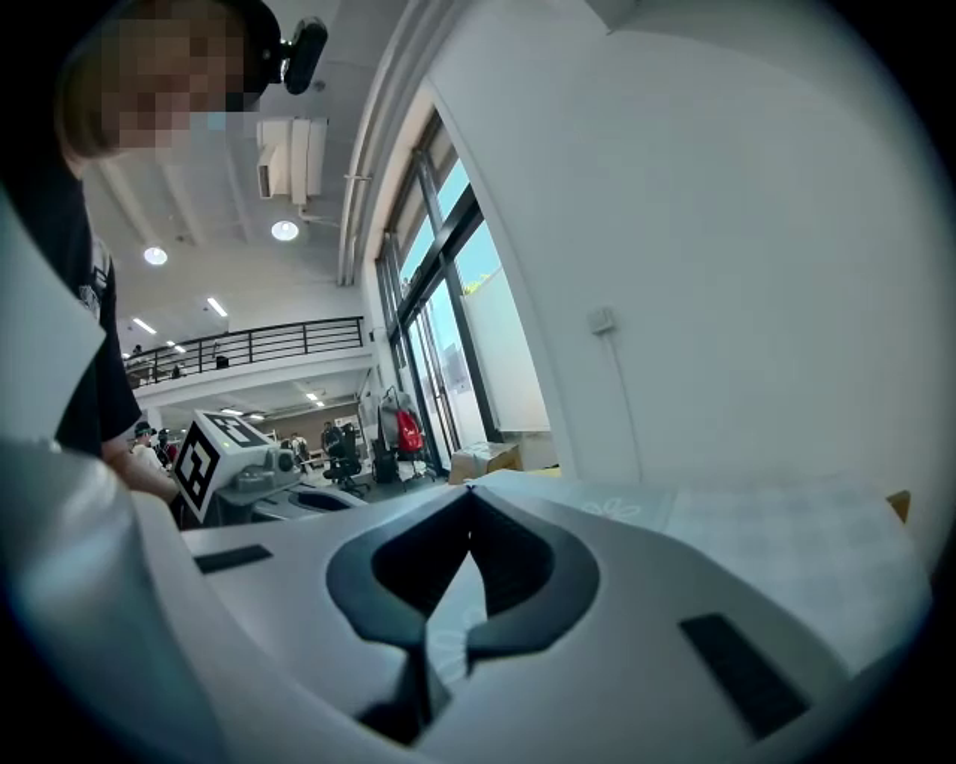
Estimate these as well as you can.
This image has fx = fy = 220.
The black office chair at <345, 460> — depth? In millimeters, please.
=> 3199
